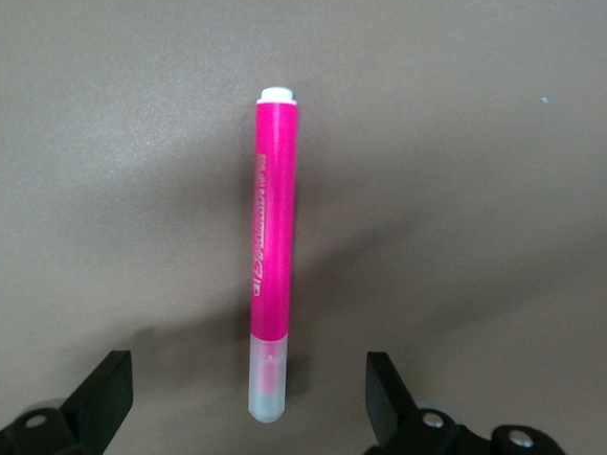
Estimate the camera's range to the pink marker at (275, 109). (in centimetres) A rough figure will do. 15 centimetres.
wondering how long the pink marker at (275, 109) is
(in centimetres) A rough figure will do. 13 centimetres.
